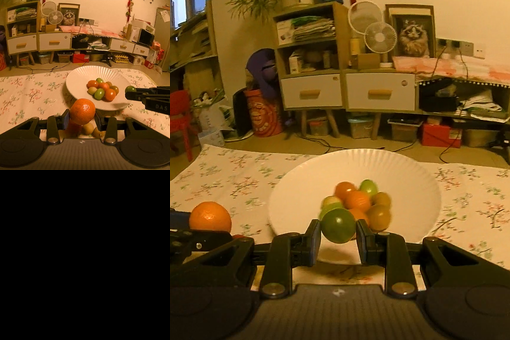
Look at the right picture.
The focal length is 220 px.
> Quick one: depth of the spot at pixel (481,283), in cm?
It's 4.8 cm away.
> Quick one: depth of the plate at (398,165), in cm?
It's 31.3 cm away.
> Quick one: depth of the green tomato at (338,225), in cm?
It's 14.5 cm away.
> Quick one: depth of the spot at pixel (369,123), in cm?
It's 122.7 cm away.
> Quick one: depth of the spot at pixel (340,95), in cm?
It's 115.2 cm away.
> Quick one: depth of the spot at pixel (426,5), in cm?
It's 94.1 cm away.
